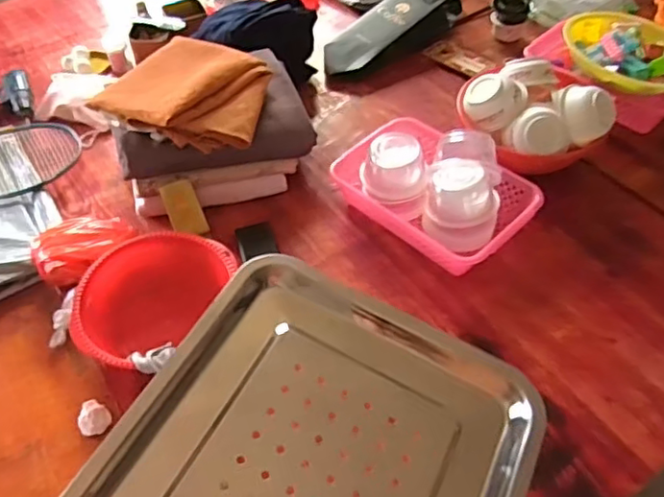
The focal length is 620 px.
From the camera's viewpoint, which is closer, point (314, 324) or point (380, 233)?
point (314, 324)

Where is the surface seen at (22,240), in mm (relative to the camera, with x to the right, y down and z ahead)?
(-525, -14, 1023)

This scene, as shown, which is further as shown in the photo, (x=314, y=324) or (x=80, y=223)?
(x=80, y=223)

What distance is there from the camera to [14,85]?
1.30 m

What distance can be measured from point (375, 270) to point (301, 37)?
0.55 metres

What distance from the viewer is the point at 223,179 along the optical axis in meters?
1.07

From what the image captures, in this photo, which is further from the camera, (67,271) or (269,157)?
(269,157)

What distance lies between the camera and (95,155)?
47.29 inches

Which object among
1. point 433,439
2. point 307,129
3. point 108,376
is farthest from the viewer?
point 307,129

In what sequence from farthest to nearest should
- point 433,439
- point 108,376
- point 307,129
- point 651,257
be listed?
1. point 307,129
2. point 651,257
3. point 108,376
4. point 433,439

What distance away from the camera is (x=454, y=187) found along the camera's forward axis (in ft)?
3.21

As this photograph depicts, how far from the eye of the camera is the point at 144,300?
3.015ft

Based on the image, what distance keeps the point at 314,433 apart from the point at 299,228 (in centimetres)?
63.7

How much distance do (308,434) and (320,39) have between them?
4.006 ft

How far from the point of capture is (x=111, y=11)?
62.79 inches

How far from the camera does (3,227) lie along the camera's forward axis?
1056 millimetres

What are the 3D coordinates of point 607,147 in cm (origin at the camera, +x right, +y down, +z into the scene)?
(47.4, -17.6, 112.0)

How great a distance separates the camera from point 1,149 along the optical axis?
1.19 m

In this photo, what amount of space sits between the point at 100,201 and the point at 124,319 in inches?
12.25

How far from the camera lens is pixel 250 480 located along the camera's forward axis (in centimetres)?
42.6

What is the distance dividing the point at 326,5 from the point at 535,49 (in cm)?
52.2

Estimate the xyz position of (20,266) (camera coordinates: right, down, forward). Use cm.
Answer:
(-50.4, 2.9, 97.5)

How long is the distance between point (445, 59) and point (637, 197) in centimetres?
50.5
